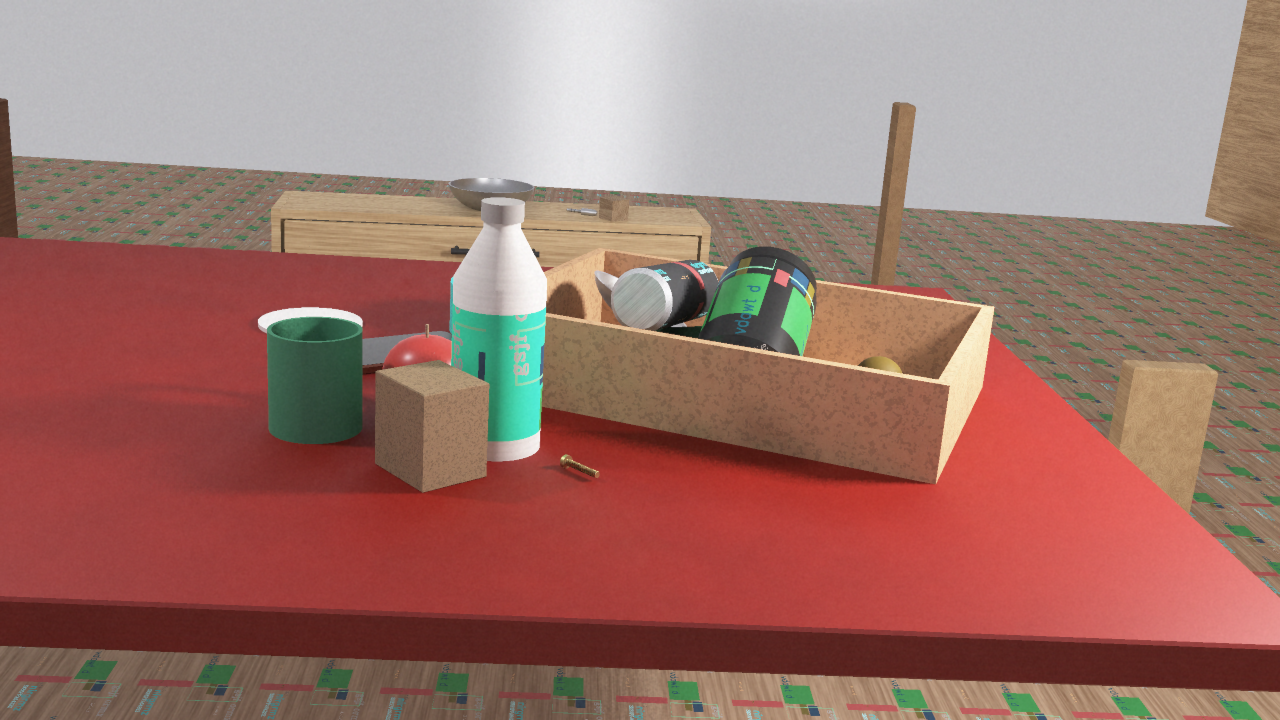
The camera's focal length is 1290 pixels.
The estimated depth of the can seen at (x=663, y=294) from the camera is 103.0 cm.
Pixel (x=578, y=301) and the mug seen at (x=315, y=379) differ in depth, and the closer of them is the mug seen at (x=315, y=379).
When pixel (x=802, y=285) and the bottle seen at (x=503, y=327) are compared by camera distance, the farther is pixel (x=802, y=285).
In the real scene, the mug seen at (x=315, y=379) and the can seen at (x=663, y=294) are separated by 28.2 cm, point to point.
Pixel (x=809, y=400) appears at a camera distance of 95.2 cm.
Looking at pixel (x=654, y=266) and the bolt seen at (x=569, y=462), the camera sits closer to the bolt seen at (x=569, y=462).
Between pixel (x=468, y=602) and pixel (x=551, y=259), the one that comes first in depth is pixel (x=468, y=602).
